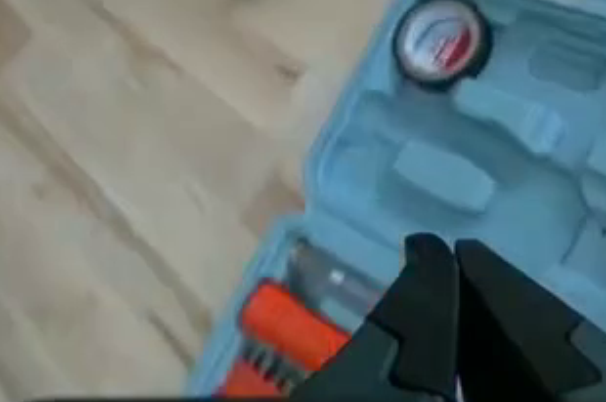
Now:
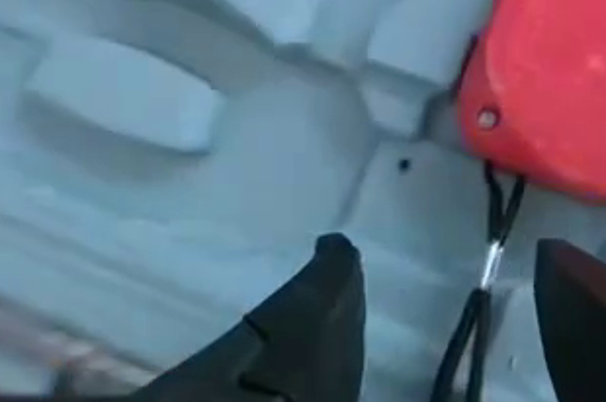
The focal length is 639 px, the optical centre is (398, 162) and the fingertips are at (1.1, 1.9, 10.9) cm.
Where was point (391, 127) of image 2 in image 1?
[597, 208]
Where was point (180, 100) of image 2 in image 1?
[472, 182]
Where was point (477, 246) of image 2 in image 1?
out of view
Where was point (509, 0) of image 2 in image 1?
out of view
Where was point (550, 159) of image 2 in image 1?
out of view
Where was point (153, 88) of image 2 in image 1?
[457, 174]
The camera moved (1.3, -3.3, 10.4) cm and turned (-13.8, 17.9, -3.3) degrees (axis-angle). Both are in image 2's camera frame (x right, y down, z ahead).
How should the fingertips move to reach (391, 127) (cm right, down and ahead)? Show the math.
Match in image 1: (597, 208)
Lens distortion: small
Corrected for the turn = (597, 208) rotated by (13.8, -17.9, 3.3) degrees = (393, 59)
Disparity in y = 59 - 127 = -68 px
Pixels from centre = 59 - 162 = -103 px
Depth = (focal length × move down - pixels from centre × move ahead) / disparity = (639 × (-3.3) - (-103) × 10.4) / (-68) = (-2108.7 - (-1071.2)) / (-68) = -1037.5 / (-68) = 15.3 cm
Right of the camera = (x - centre x) × depth / focal length = (391 - 398) × 15.3 / 639 = -0.2 cm
Down from the camera = (y - centre y) × depth / focal length = (127 - 162) × 15.3 / 639 = -0.8 cm
From the fingertips = (right, down, depth) - fingertips = (-0.2, -0.8, 15.3) - (1.1, 1.9, 10.9) = (-1.3, -2.7, 4.4) cm
Between the fingers? no
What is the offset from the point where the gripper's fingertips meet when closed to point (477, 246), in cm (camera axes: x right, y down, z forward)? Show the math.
Match in image 1: out of view, so can't triangulate
Estimated depth ≈ 15.6 cm
Right of the camera = (x - centre x) × depth / focal length = (477 - 398) × 15.6 / 639 = 1.9 cm
Down from the camera = (y - centre y) × depth / focal length = (246 - 162) × 15.6 / 639 = 2.1 cm
From the fingertips = (right, down, depth) - fingertips = (1.9, 2.1, 15.6) - (1.1, 1.9, 10.9) = (0.8, 0.2, 4.7) cm
Between the fingers? no
